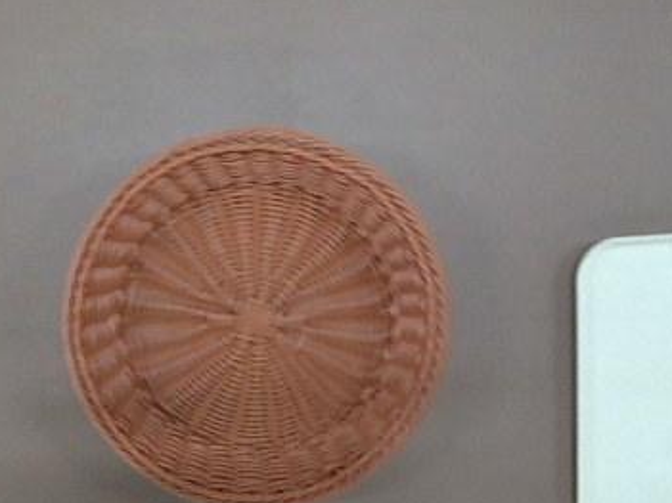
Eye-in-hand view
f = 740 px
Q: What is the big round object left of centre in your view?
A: A brown wicker basket
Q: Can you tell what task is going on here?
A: Not clear; nothing is being handled
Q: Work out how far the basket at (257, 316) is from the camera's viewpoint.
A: 598 millimeters
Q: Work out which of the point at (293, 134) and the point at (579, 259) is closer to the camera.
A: the point at (293, 134)
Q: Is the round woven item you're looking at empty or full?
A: Empty
